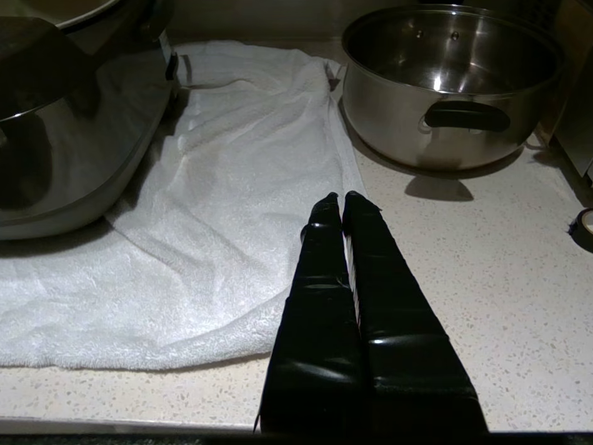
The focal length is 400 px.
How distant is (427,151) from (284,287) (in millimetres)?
219

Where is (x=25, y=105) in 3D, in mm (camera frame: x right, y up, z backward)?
(-191, 83, -291)

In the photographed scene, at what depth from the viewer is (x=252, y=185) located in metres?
0.453

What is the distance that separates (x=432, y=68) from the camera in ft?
1.829

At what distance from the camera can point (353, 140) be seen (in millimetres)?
519

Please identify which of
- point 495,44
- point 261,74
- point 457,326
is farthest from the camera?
point 261,74

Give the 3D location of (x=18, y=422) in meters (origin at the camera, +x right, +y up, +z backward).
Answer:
(-0.196, -0.141, -0.290)

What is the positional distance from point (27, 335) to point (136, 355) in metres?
0.094

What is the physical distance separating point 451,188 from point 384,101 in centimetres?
12.4

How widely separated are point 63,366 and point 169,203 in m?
0.177

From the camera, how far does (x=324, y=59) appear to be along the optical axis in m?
0.639

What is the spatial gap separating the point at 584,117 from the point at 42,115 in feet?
1.671

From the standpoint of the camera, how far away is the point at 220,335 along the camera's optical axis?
0.314 m

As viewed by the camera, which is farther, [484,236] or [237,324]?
[484,236]

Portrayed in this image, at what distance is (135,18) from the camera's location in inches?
15.50

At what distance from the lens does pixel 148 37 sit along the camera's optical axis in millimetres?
421

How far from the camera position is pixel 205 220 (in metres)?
0.414

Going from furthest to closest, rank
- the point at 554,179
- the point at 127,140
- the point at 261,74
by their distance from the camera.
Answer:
the point at 261,74
the point at 554,179
the point at 127,140

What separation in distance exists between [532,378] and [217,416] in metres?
0.236

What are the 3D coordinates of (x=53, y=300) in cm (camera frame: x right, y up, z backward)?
(-20.8, -6.7, -35.2)

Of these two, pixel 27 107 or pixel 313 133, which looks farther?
pixel 313 133

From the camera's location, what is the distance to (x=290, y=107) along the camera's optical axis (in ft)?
1.836

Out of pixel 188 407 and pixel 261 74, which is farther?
pixel 261 74
